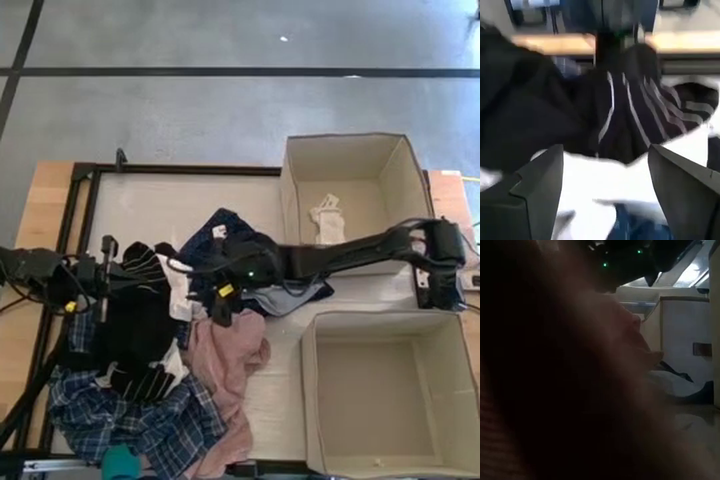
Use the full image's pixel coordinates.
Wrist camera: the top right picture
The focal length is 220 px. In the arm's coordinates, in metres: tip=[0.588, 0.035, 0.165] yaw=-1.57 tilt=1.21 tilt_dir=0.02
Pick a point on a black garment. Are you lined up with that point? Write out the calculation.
Black garment: pixel (507, 110)
Going straight down, the gripper lands at: (605, 211)
Gap right in the picture: about -0.082 m
Gap up in the picture: about 0.080 m
Picture right, in the arm's axes = (cos(yaw), sin(yaw)) = (cos(-1.57), sin(-1.57)) = (0.001, -1.000)
Picture up, in the arm's axes = (-sin(yaw), cos(yaw)) = (1.000, 0.001)
Move = gap right * picture right + gap up * picture up = -0.082 * (0.001, -1.000) + 0.080 * (1.000, 0.001) = (0.080, 0.082) m
New position = tip + move = (0.588, 0.035) + (0.080, 0.082) = (0.668, 0.117) m
Distance to move = sqrt(0.080^2 + 0.082^2) = 0.115 m
Lined up (within 0.02 m)? 0.115 >= 0.02, so no
